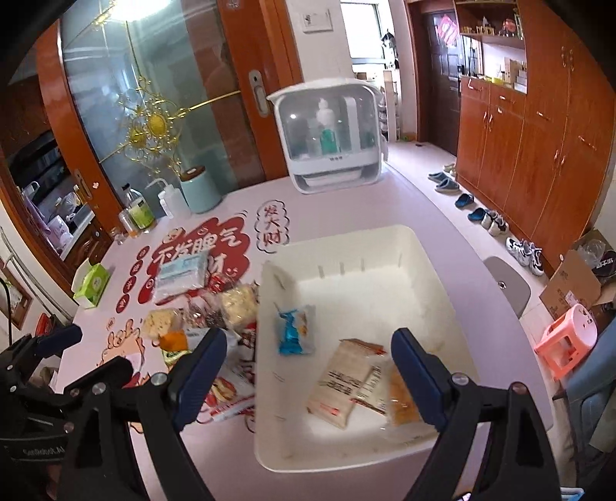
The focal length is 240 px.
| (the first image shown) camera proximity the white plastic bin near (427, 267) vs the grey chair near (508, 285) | white plastic bin |
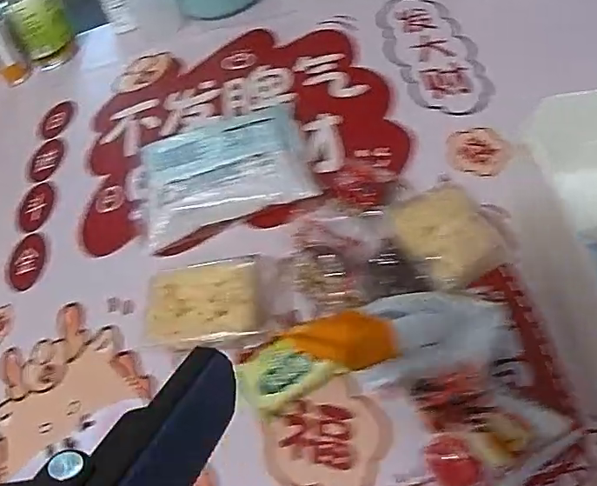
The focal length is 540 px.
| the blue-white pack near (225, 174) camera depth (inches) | 17.3 |
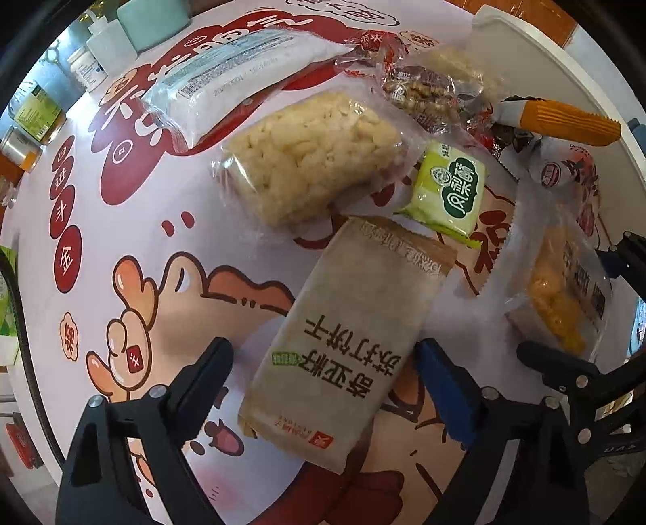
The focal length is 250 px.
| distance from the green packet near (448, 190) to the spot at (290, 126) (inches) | 3.5 |
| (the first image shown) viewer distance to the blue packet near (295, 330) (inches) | 13.2 |
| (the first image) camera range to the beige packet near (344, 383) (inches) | 11.0 |
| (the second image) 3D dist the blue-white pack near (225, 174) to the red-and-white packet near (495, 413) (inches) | 11.0 |
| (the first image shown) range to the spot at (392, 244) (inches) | 14.9 |
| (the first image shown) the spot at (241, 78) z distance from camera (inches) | 20.2 |
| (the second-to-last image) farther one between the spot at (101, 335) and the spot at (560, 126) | spot at (101, 335) |
